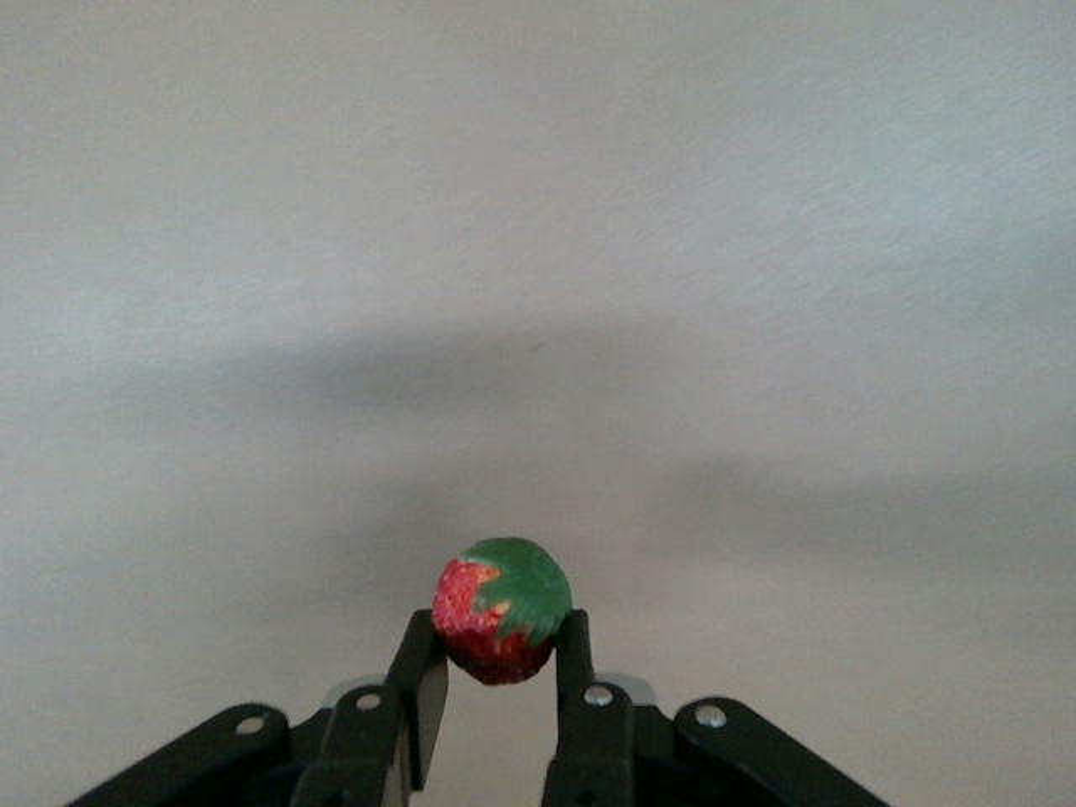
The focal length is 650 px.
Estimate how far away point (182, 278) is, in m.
0.256
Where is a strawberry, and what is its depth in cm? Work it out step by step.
Position in the image: (501, 601)
Edges: (469, 672), (528, 542)
Size in pixels = sqrt((528 - 469)**2 + (672 - 542)**2) = 143 px
Real size ~ 3.2 cm
Depth = focal length * real size / size in pixels = 650 * 3.2 / 143 = 14.5 cm
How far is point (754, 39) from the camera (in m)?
0.213
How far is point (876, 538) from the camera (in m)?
0.236
